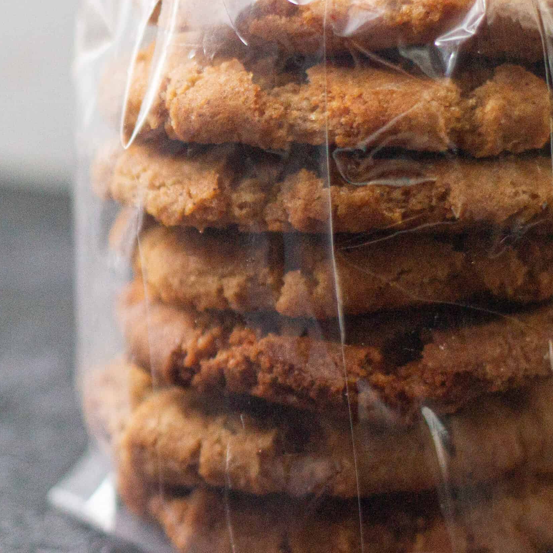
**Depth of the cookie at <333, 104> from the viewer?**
~19.3 cm

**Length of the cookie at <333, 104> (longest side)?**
~6.3 cm

